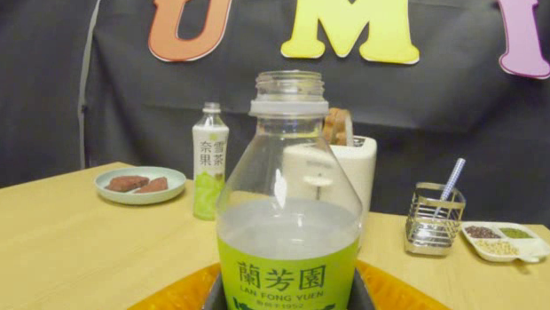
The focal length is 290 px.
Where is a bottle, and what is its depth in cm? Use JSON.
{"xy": [288, 205], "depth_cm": 9.9}
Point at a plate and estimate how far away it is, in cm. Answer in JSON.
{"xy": [151, 174], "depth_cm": 60.6}
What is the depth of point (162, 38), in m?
0.755
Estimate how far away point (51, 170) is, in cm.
76.6
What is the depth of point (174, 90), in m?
0.755
